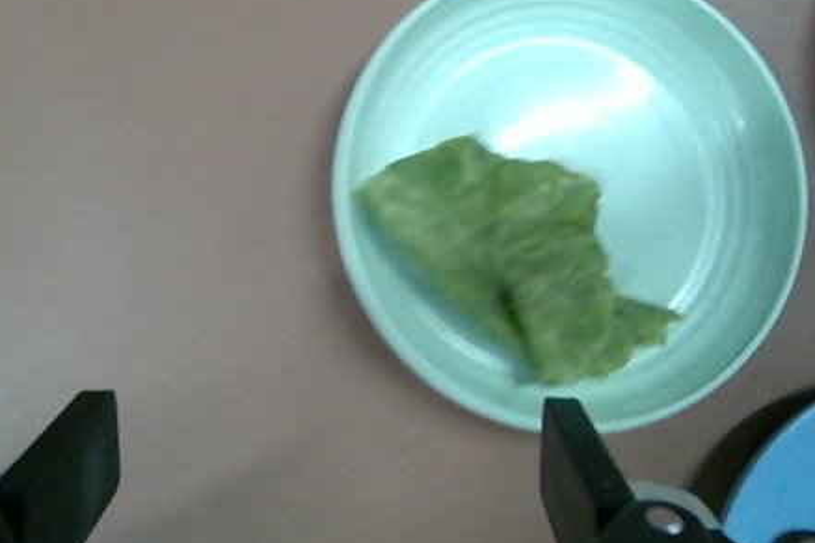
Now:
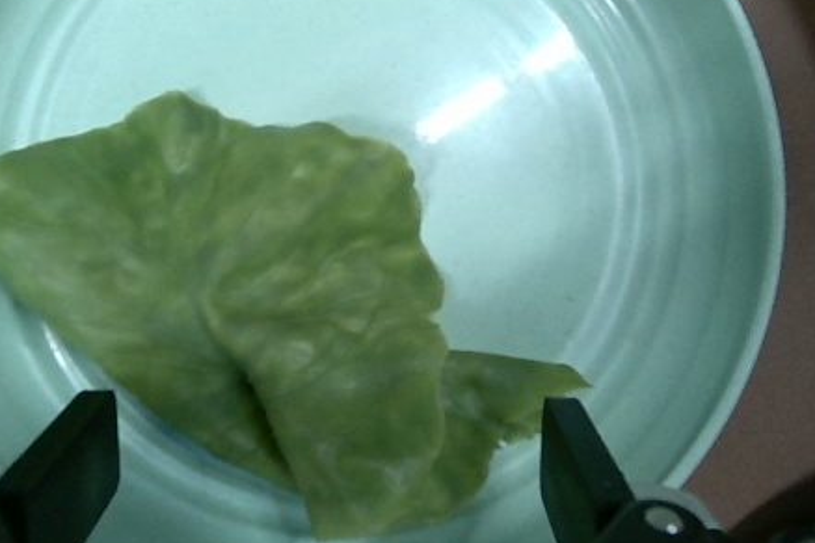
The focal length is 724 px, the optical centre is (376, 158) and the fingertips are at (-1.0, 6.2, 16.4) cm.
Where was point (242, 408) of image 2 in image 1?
[501, 310]
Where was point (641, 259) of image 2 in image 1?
[718, 256]
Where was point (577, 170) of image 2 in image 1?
[686, 201]
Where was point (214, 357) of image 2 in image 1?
[491, 282]
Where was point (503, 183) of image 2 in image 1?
[643, 204]
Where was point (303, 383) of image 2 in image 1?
[543, 299]
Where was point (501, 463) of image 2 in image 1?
[636, 355]
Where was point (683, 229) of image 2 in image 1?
[744, 241]
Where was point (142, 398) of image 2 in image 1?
[450, 300]
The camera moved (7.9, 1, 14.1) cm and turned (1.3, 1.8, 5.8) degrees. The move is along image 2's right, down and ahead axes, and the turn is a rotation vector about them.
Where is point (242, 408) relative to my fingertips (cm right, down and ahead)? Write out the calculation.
Match in image 1: (501, 310)
Lens distortion: small
Corrected for the turn = (501, 310) rotated by (-1.3, -1.8, -5.8) degrees = (494, 314)
Shift in x = 494 − 242 = 252 px
Pixels from centre = 494 − 376 = 118 px
Depth = (focal length × move right − pixels from centre × move ahead) / shift = (724 × 7.9 − 118 × 14.1) / 252 = (5719.6 − 1663.8) / 252 = 4055.8 / 252 = 16.1 cm
Right of the camera = (x − centre x) × depth / focal length = (242 − 376) × 16.1 / 724 = -3.0 cm
Down from the camera = (y − centre y) × depth / focal length = (408 − 158) × 16.1 / 724 = 5.6 cm
Offset = (right, down, depth) − fingertips = (-3.0, 5.6, 16.1) − (-1.0, 6.2, 16.4) = (-2.0, -0.6, -0.3) cm
Would the fingertips close on that exact spot? yes
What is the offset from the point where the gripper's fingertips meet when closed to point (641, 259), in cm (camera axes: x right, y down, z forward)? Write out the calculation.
Match in image 1: (718, 256)
Lens distortion: too large to triangulate
Depth ≈ 18.0 cm
Right of the camera = (x − centre x) × depth / focal length = (641 − 376) × 18.0 / 724 = 6.6 cm
Down from the camera = (y − centre y) × depth / focal length = (259 − 158) × 18.0 / 724 = 2.5 cm
Offset = (right, down, depth) − fingertips = (6.6, 2.5, 18.0) − (-1.0, 6.2, 16.4) = (7.6, -3.7, 1.6) cm
Would the fingertips close on that exact spot? no
